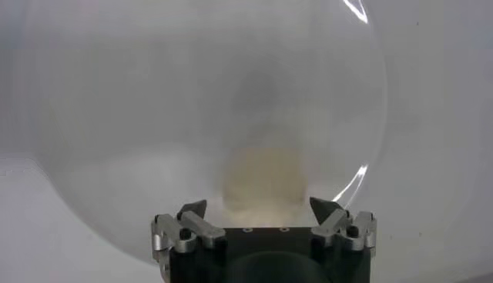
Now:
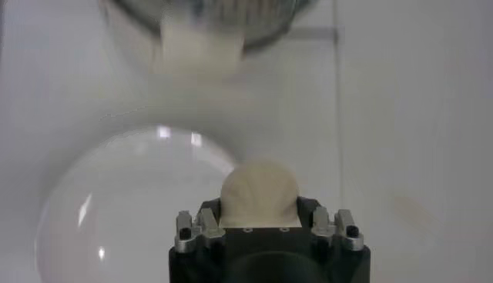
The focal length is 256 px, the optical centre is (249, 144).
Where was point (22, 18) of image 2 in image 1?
out of view
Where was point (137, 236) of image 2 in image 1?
[193, 105]
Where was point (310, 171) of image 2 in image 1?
[470, 13]
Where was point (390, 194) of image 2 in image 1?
out of view
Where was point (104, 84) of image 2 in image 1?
out of view
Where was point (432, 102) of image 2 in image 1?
out of view
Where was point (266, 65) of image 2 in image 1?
out of view
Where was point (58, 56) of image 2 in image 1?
out of view
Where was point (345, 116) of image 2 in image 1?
out of view
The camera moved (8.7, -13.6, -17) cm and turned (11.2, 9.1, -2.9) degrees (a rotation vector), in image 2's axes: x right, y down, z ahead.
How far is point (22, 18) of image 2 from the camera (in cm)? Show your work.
In image 1: out of view, so can't triangulate
Estimated depth ≈ 36.2 cm
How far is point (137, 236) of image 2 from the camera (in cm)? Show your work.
In image 1: (193, 105)
Lens distortion: small
With the camera's turn undone = (193, 105) rotated by (-11.2, -9.1, 2.9) degrees = (150, 151)
Disparity in y = 151 - 236 = -85 px
Pixels from centre = 151 - 144 = 7 px
Depth = (focal length * move down - pixels from centre * move ahead) / disparity = (256 * (-13.6) - 7 * (-17)) / (-85) = (-3481.6 - (-119)) / (-85) = -3362.6 / (-85) = 39.6 cm
